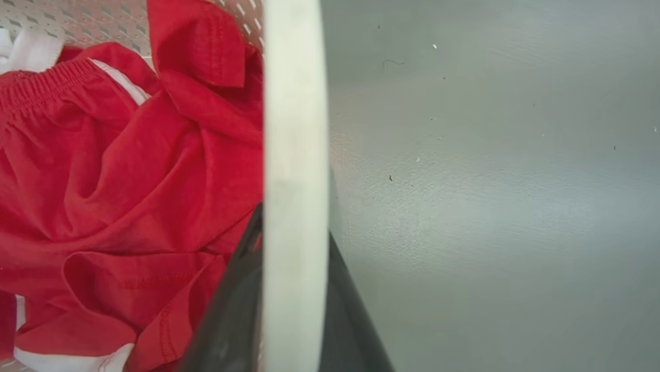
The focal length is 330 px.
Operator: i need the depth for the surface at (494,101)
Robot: 20cm
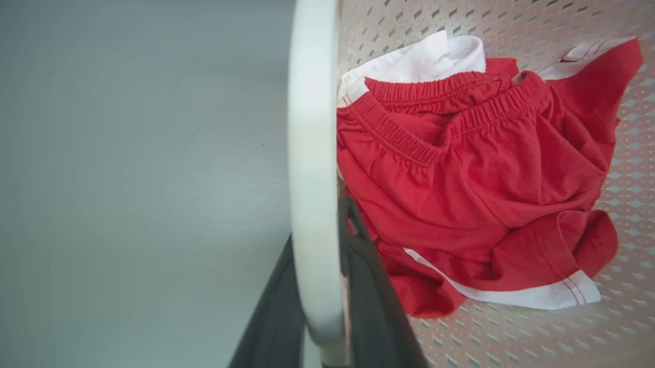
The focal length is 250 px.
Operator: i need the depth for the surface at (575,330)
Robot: 15cm
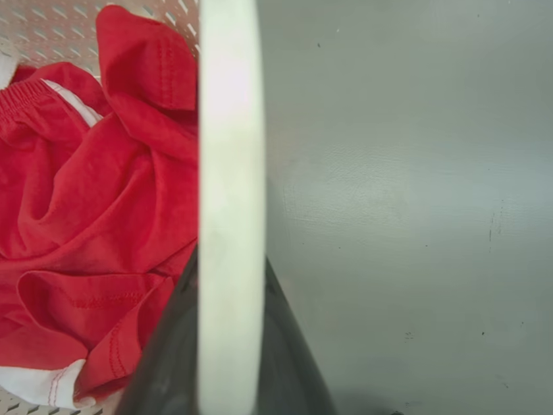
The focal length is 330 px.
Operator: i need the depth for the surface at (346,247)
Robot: 20cm
